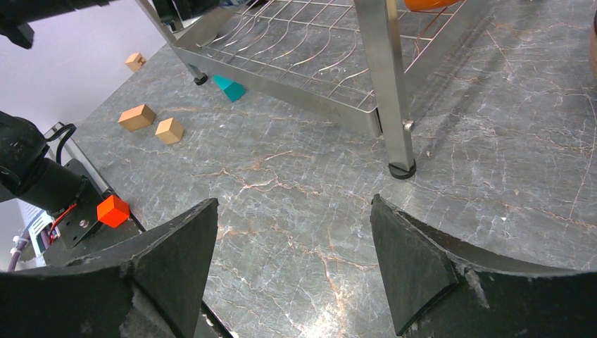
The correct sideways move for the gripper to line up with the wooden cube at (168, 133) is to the left.
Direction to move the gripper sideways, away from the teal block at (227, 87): right.
